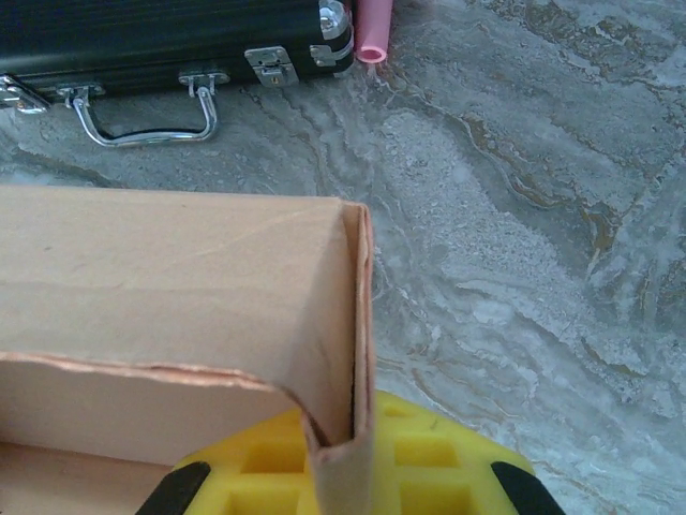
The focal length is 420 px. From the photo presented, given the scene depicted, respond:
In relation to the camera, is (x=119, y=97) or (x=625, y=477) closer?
(x=625, y=477)

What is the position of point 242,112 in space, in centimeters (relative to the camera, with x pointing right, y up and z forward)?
(-7.6, 10.8, 31.0)

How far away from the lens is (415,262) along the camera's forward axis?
10.85 inches

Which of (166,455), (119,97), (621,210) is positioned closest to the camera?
(166,455)

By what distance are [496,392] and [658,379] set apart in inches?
3.67

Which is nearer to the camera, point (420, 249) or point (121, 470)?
point (121, 470)

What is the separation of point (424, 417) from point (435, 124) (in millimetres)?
247

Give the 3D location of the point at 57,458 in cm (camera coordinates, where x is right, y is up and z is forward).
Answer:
(-9.8, -6.8, 14.1)

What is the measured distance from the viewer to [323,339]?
0.070m

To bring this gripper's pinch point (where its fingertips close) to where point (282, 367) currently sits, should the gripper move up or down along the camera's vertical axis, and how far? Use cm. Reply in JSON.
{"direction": "up", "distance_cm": 2.1}

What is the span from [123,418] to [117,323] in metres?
0.085

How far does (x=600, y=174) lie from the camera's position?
0.267 m

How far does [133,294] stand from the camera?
0.070 metres

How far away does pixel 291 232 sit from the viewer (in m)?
0.084

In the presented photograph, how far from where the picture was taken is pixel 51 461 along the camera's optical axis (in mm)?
141

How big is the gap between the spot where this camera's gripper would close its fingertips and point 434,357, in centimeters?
18.2

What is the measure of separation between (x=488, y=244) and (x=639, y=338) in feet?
0.342

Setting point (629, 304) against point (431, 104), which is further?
point (431, 104)

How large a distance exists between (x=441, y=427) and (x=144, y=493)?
4.34 inches

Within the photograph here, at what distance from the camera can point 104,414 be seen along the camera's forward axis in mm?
132

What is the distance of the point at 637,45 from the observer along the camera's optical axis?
0.276 meters

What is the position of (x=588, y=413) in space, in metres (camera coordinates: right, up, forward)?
(0.146, -0.093, 0.247)

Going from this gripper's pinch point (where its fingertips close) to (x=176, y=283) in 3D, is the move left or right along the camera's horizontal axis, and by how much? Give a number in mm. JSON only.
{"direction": "left", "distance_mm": 30}

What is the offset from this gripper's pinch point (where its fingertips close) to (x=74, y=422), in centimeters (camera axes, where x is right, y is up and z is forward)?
(-8.9, -1.8, 4.2)

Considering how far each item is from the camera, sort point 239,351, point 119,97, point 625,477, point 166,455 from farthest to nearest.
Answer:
point 119,97 → point 625,477 → point 166,455 → point 239,351

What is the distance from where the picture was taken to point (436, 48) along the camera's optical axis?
296mm

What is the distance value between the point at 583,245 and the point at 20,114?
17.16 inches
